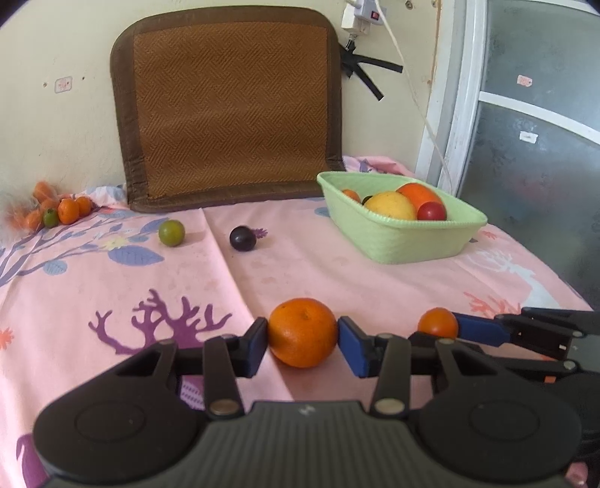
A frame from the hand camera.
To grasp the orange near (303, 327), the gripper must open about 3.6 cm.
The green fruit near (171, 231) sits 24.6 cm from the camera.
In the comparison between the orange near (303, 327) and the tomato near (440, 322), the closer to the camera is the orange.
